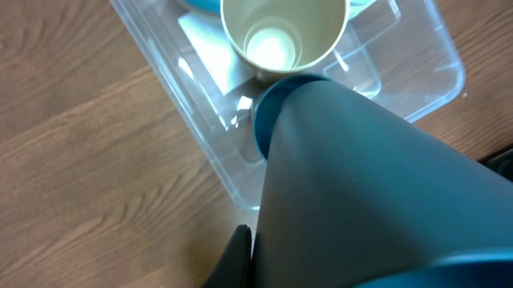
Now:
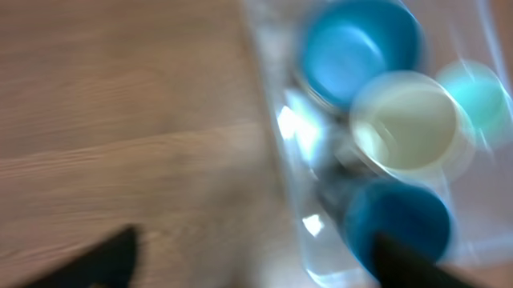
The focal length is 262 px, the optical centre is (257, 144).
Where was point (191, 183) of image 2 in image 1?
[111, 156]
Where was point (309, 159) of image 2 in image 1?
[226, 86]
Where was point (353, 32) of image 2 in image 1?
out of view
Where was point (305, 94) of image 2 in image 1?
[195, 12]
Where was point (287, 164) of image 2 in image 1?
[204, 100]
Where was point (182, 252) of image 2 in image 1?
[132, 227]
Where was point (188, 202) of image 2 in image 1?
[116, 176]
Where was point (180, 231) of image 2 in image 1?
[121, 208]
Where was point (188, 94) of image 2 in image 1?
[61, 57]
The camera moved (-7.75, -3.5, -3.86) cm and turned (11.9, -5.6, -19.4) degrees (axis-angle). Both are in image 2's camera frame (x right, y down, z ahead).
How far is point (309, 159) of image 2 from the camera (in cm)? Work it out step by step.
In image 1: (226, 86)
Lens distortion: small
With the camera's turn undone = (226, 86) rotated by (-11.9, 5.6, 19.4) degrees = (263, 138)
Parallax in x = 263 - 309 = -46 px
Pixels from centre = 263 - 257 = 6 px
Depth = (focal length · move right - pixels from centre · move ahead) / parallax = (262 · (-7.75) - 6 · (-3.86)) / (-46) = (-2030.5 - (-23.16)) / (-46) = -2007.34 / (-46) = 43.6 cm
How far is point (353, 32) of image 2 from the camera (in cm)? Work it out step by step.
In image 1: out of view, so can't triangulate
Estimated depth ≈ 40.5 cm
